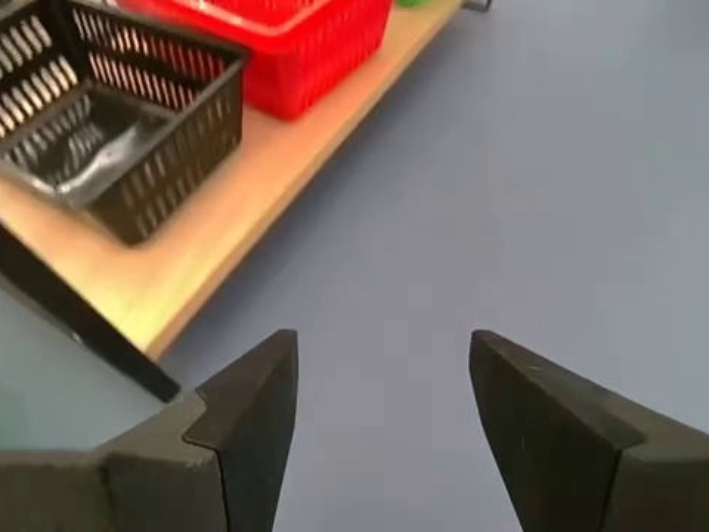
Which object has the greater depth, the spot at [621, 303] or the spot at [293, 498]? spot at [621, 303]
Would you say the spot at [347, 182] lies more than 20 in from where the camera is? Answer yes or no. No.
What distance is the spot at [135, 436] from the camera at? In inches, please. 2.3
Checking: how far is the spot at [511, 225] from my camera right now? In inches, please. 11.3
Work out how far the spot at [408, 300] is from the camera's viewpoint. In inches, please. 10.4
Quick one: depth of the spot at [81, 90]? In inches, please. 11.7
